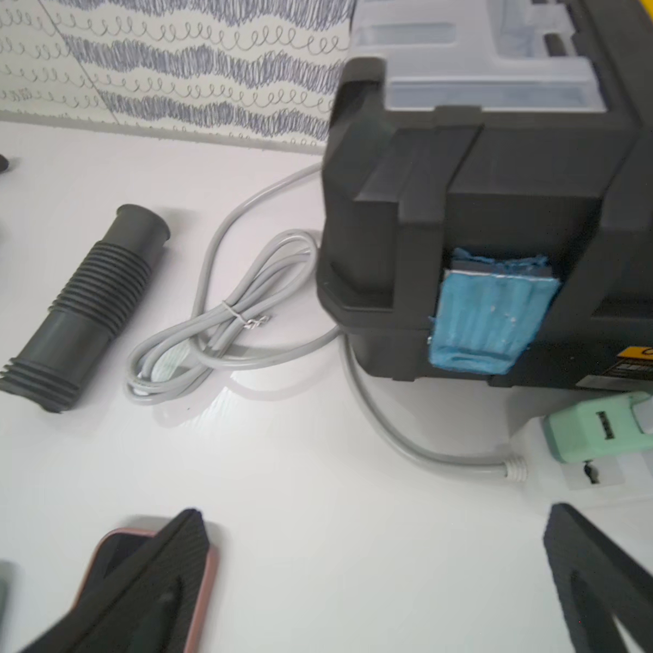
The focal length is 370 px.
Given the phone at pixel (121,542) and the plug at pixel (593,429), the closer one to the gripper is the plug.
